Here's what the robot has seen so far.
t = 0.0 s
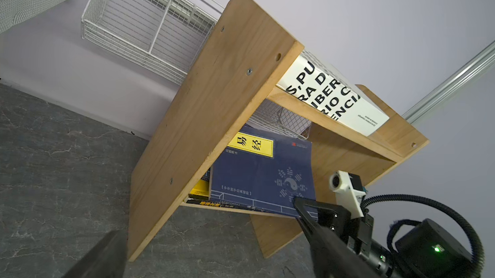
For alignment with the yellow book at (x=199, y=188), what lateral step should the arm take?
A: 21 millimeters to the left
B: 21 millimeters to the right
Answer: A: 21 millimeters to the left
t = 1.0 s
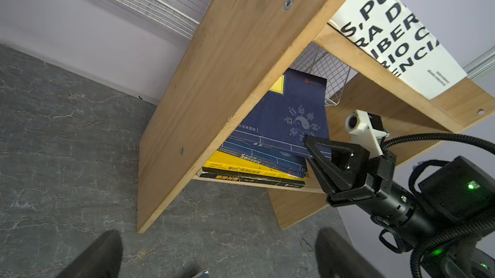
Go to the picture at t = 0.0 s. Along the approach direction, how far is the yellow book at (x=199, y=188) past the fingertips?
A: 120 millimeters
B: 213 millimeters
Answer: B: 213 millimeters
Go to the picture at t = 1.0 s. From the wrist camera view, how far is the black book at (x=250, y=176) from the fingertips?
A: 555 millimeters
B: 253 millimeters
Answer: B: 253 millimeters
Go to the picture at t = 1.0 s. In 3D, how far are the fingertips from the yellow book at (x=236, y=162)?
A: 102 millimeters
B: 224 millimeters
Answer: B: 224 millimeters
